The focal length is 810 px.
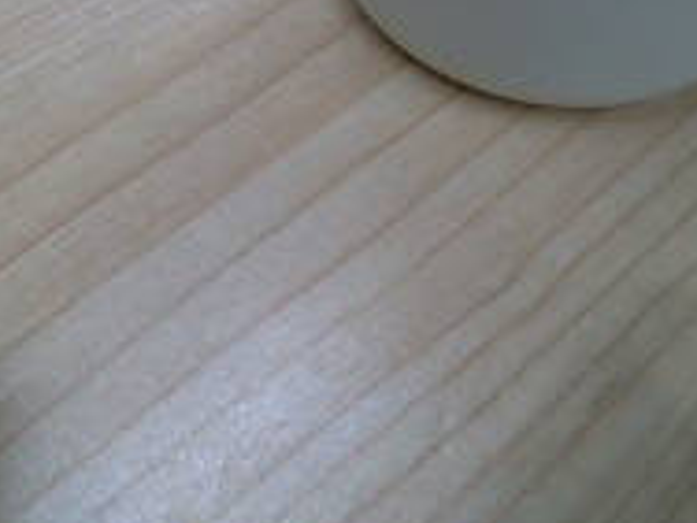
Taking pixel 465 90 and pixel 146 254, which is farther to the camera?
pixel 465 90

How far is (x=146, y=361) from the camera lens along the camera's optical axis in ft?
0.357

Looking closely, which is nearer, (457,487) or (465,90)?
(457,487)

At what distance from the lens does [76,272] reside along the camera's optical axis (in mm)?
113

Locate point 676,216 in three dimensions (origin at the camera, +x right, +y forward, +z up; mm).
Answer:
(49, 131, 7)

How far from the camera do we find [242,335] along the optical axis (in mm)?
113

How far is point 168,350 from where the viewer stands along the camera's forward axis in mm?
110

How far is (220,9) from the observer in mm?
138

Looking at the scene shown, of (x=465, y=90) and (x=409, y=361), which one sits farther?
(x=465, y=90)

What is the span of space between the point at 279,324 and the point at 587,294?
4.5cm

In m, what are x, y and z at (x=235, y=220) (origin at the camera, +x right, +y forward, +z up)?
(-0.017, 0.120, 0.006)

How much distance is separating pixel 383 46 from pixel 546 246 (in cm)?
4.4

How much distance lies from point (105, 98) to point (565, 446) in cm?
8.7

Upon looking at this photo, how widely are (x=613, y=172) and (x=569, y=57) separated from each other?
0.065 feet

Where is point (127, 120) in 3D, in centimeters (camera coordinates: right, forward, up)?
(-3.5, 12.6, 2.2)

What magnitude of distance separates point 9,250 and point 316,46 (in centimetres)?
6.1

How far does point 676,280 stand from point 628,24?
38 millimetres

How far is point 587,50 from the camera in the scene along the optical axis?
125 millimetres

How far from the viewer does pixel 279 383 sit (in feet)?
0.362

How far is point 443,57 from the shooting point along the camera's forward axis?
132 millimetres

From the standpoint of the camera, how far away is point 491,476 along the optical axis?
108 mm
